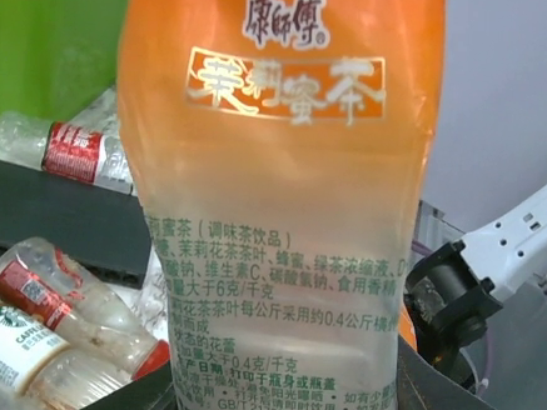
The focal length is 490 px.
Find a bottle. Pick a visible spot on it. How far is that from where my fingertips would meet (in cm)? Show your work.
Where the fingertips would meet: at (299, 339), depth ≈ 14.9 cm
Bottle: at (76, 153), depth ≈ 46.9 cm
Forward = object depth − fingertip depth = 46.9 − 14.9 = 32.0 cm
Right of the fingertips ≈ -22.9 cm
Down from the fingertips ≈ -13.9 cm
Total distance = √(forward² + right² + down²) = √(32.0² + (-22.9)² + (-13.9)²) = 41.7 cm
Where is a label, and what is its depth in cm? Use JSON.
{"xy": [13, 345], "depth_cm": 33.0}
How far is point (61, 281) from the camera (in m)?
0.38
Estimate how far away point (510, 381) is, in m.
0.62
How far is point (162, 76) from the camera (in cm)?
7.5
